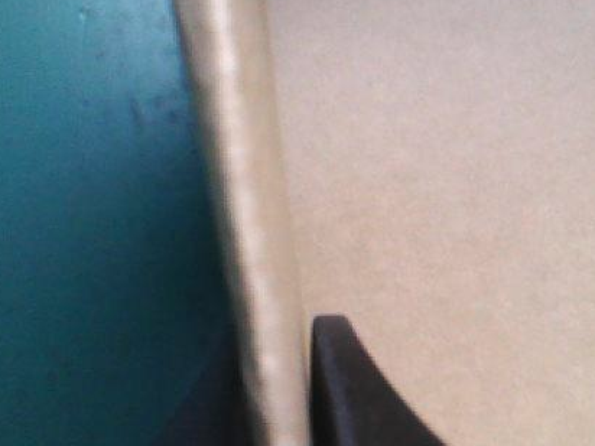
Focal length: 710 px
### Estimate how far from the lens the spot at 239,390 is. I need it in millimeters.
94 mm.

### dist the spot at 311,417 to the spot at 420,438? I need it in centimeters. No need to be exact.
3 cm.

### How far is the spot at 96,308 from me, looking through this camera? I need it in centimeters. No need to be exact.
19 cm.

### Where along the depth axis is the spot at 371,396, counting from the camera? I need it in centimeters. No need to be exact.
9 cm.

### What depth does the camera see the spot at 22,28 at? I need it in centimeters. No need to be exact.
18 cm.

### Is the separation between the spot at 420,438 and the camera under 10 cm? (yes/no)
Yes.

